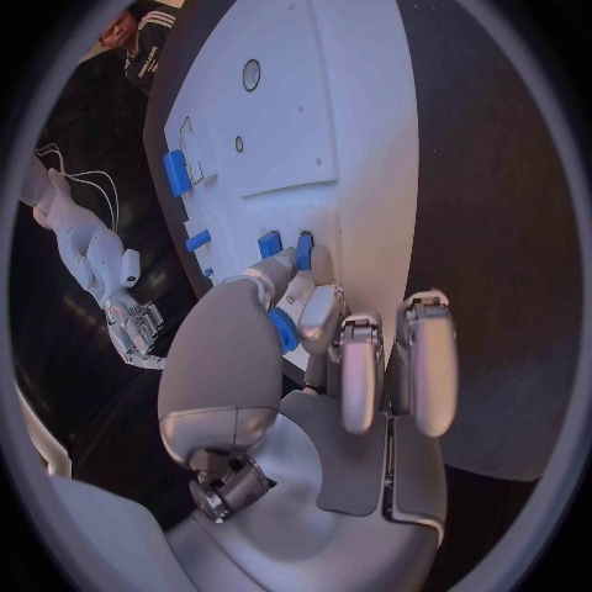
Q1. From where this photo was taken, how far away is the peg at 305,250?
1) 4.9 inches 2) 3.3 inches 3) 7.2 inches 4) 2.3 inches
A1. 1) 4.9 inches

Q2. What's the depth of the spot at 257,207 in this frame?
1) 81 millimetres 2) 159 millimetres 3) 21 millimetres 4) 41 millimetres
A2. 2) 159 millimetres

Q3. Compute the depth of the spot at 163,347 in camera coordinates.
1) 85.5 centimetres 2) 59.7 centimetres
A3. 1) 85.5 centimetres

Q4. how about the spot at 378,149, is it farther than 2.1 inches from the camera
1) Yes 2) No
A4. 1) Yes

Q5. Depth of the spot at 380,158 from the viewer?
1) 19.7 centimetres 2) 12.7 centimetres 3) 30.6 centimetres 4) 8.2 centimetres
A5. 4) 8.2 centimetres

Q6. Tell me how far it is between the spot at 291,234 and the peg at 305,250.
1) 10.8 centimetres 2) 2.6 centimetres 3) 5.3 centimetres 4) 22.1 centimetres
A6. 2) 2.6 centimetres

